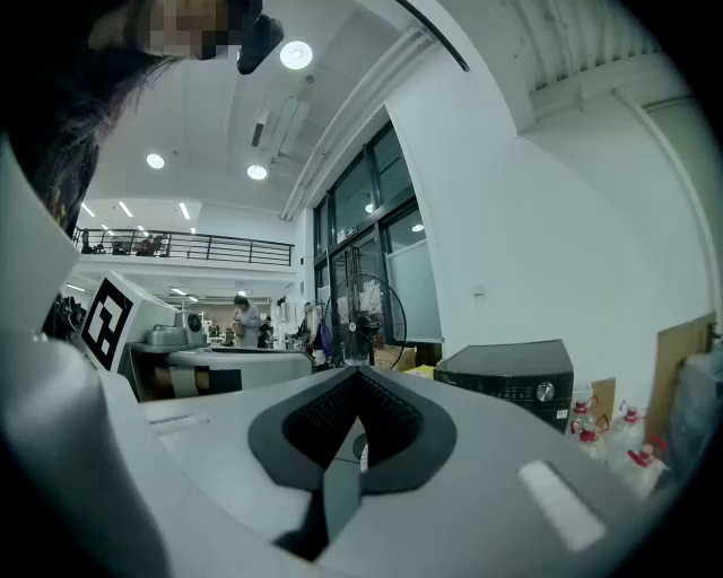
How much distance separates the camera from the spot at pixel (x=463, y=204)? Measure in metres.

1.285 m

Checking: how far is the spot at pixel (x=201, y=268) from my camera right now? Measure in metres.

3.626 m

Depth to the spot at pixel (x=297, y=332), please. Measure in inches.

162.4 in

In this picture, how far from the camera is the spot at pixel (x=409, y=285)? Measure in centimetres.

217.4 cm

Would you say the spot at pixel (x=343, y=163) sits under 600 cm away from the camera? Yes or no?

yes

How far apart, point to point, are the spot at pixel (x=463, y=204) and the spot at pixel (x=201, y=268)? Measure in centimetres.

564.8 cm

